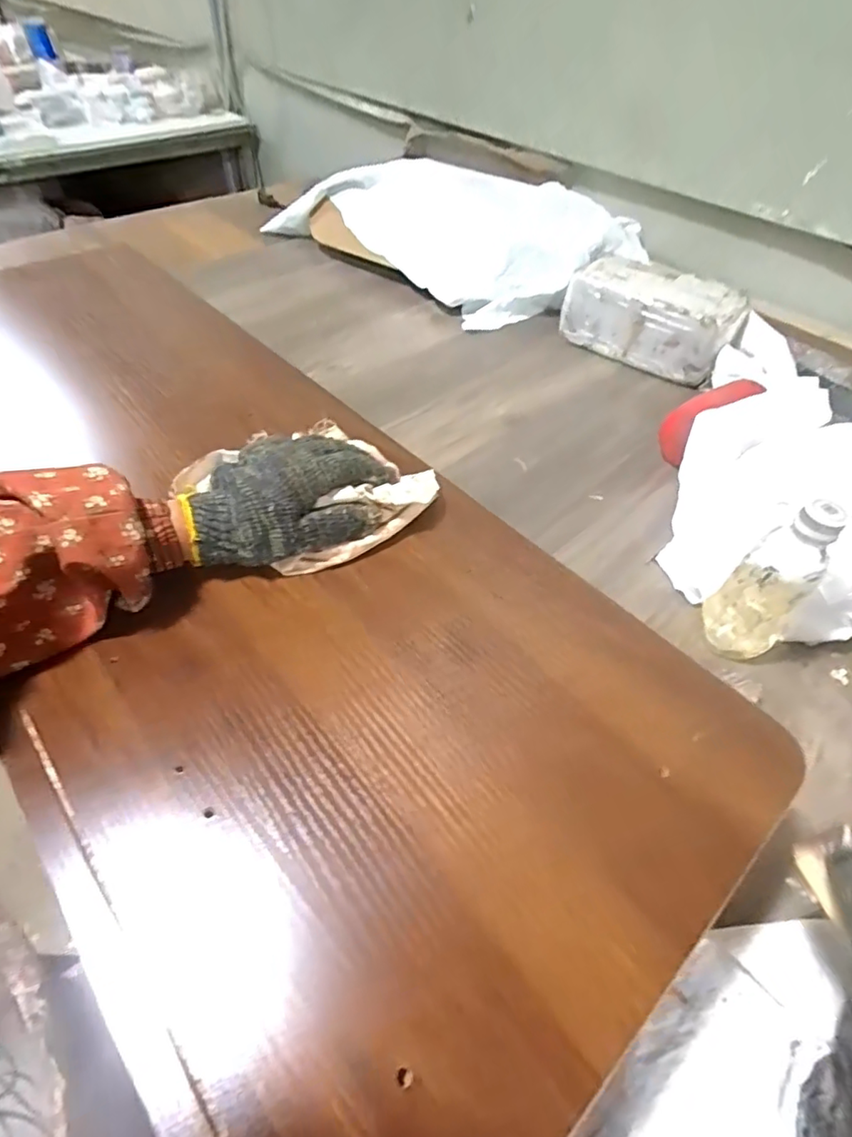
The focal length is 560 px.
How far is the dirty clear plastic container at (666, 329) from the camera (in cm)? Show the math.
Edges: (568, 284), (730, 342)
Physical size ≈ 24.9 cm
Size in the image = √((730 − 568)² + (342 − 284)²) = 172 px
Depth = focal length × physical size ÷ size in the image = 560 × 24.9 ÷ 172 = 81.1 cm
